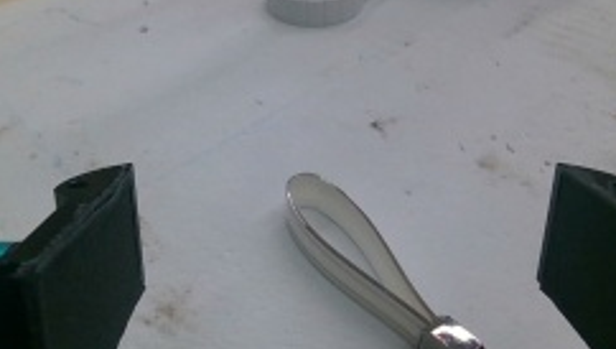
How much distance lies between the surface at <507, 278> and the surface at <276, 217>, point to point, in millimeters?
approximately 86mm
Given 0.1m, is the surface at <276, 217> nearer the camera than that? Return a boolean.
false
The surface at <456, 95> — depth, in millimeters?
approximately 272mm
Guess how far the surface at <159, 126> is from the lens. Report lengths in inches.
approximately 10.0in
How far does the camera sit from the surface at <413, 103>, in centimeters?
approximately 26.7cm
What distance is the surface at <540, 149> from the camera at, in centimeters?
approximately 24.2cm
